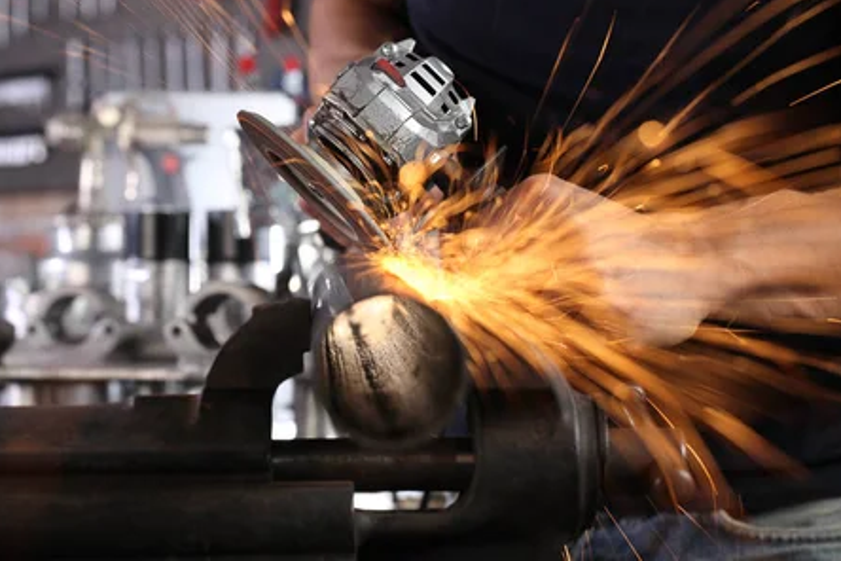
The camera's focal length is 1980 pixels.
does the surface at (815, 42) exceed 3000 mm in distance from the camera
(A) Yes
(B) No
B
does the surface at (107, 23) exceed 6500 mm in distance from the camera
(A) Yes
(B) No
B
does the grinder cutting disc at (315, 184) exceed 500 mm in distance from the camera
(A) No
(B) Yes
B
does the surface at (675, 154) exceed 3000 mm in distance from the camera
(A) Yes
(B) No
B
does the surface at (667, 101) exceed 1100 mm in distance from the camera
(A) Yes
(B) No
A
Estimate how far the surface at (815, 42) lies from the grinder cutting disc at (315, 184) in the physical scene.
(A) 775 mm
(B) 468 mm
B
